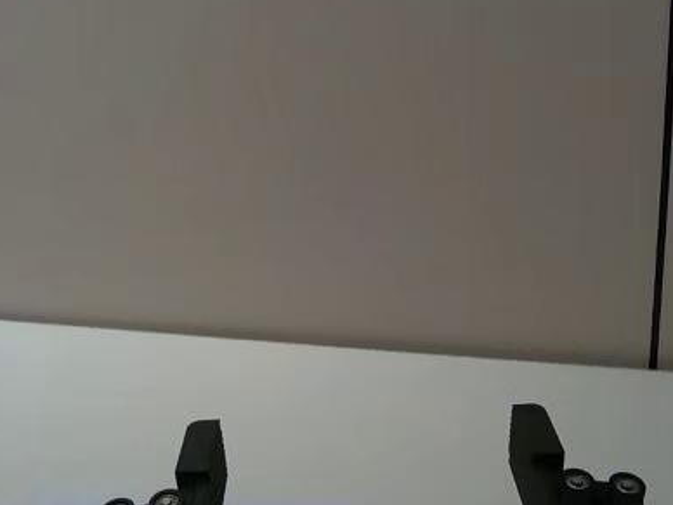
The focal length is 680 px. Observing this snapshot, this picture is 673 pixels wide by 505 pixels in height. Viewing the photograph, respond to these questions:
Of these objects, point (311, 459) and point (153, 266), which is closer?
point (311, 459)

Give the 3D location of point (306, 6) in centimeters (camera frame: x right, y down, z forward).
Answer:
(-1.9, -15.8, 43.7)

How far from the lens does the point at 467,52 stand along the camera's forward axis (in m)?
0.41

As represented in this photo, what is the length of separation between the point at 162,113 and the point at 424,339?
25.2cm

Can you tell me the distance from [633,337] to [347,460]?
20.6cm

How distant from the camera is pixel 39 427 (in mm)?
446

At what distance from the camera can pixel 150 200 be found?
0.53m

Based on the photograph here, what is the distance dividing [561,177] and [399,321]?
155 mm

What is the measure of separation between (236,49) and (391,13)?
4.34 inches

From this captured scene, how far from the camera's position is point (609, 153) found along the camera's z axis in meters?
0.41

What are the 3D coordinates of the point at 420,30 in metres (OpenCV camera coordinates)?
(0.052, -0.137, 0.419)

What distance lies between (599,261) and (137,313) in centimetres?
37.0

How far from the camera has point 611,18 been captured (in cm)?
38.2

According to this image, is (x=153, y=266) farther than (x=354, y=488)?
Yes

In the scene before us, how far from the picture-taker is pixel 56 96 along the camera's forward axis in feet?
1.72

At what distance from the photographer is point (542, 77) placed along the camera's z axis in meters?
0.41

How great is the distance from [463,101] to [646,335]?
0.640 ft

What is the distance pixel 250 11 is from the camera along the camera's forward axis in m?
0.45

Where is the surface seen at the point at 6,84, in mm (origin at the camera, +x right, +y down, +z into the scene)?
(-255, -130, 531)

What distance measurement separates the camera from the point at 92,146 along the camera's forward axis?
0.53 m

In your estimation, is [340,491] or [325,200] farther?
[325,200]
